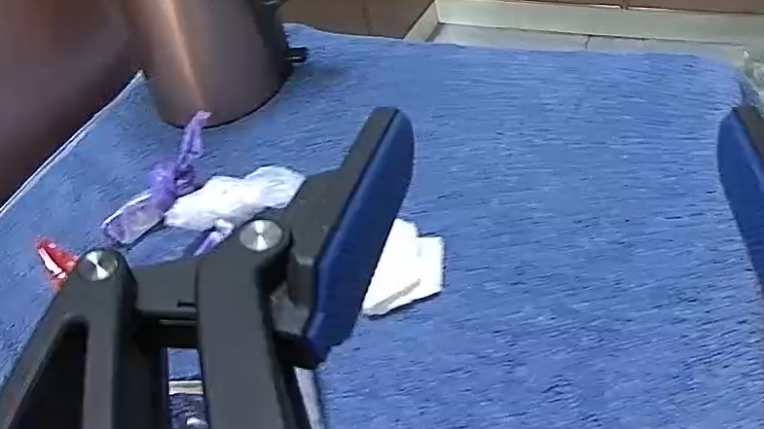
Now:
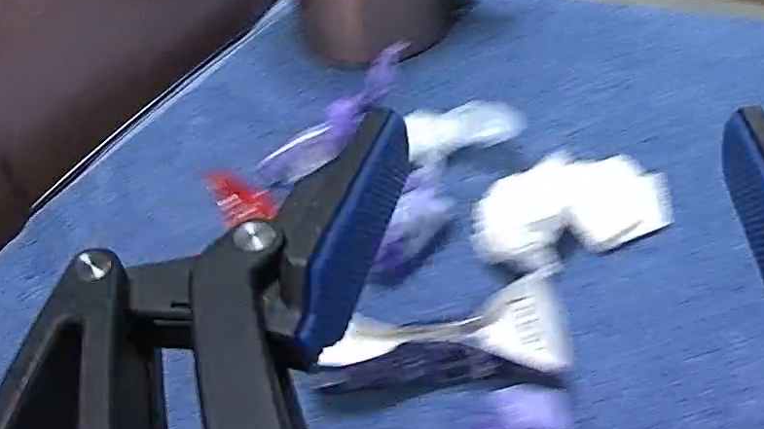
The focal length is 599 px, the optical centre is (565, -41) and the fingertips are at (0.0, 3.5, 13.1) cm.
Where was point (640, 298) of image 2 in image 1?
[412, 364]
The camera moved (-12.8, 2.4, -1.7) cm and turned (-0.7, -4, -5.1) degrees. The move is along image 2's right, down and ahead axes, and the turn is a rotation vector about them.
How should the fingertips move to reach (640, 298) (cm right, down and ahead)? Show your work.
Match in image 1: (412, 364)
Lens distortion: too large to triangulate
Depth ≈ 28.9 cm
Right of the camera ≈ 4.2 cm
Down from the camera ≈ 18.6 cm
From the fingertips = (right, down, depth) - fingertips = (4.2, 18.6, 28.9) - (0.0, 3.5, 13.1) = (4.2, 15.1, 15.8) cm
Between the fingers? no
